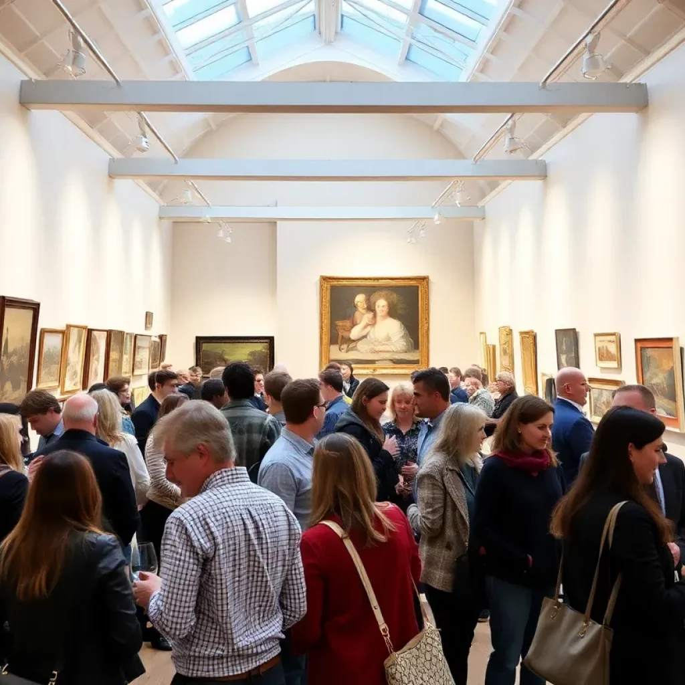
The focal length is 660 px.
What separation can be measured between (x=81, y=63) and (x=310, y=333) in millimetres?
12540

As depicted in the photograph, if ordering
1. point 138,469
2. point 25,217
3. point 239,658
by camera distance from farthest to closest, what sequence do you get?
point 25,217, point 138,469, point 239,658

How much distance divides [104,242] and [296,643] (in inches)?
453

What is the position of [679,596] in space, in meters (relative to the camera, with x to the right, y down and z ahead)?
(1.36, 1.03, 2.65)

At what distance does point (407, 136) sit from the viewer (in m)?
19.2

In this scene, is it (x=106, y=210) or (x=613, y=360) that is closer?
(x=613, y=360)

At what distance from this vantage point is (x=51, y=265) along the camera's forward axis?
10.2m

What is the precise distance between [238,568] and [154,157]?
14.0m

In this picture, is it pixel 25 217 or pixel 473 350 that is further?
pixel 473 350

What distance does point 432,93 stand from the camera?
29.4 feet

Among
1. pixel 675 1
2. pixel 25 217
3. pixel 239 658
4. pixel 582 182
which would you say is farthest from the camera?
pixel 582 182

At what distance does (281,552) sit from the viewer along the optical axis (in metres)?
2.60

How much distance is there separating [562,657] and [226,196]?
58.9ft

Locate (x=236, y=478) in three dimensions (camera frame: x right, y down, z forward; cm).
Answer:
(-42, 53, 258)

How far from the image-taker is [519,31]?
1166 cm

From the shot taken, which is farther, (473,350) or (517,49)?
(473,350)

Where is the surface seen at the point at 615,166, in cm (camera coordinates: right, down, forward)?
(409, -264, 984)

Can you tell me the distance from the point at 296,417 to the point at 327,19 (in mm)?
14962

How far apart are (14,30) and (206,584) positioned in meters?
8.61

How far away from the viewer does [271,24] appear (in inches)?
612

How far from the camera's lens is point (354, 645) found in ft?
8.84

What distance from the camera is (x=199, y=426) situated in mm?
2531

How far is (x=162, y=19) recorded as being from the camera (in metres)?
12.2
